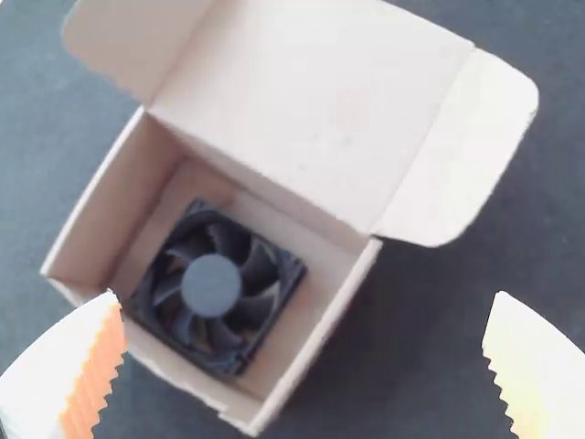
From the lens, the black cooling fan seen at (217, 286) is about 13.0 inches away.
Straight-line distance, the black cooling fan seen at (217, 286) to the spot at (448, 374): 6.8 inches.
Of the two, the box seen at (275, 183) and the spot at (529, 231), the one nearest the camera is the box seen at (275, 183).
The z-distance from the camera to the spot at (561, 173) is 13.9 inches.
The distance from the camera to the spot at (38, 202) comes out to 15.6 inches.
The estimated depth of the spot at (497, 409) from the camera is 12.7 inches.
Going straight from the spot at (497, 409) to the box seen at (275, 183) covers 9.0 inches.
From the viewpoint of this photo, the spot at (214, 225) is 13.6 inches away.
